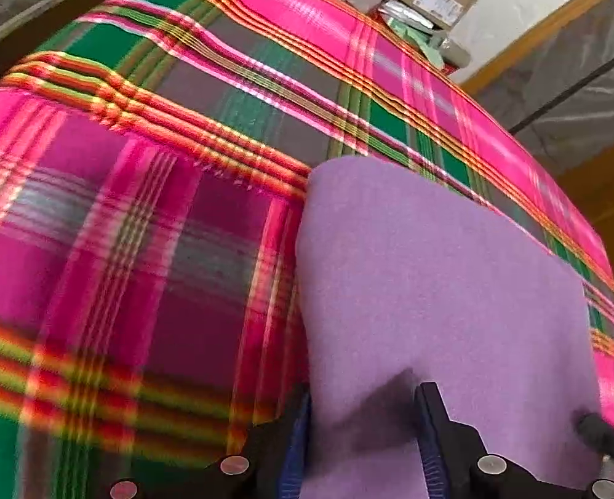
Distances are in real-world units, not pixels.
Compute the norm of the vector from point (119,128) to point (529,199). Reply in plain English. I'd say 42.0 cm.
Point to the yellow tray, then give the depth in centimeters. I can't tell, because I don't see any yellow tray.
Does this frame include the plaid blanket? yes
What's the range from the camera to point (178,165)? Reply in plain English. The camera is 17.0 cm from point (178,165).
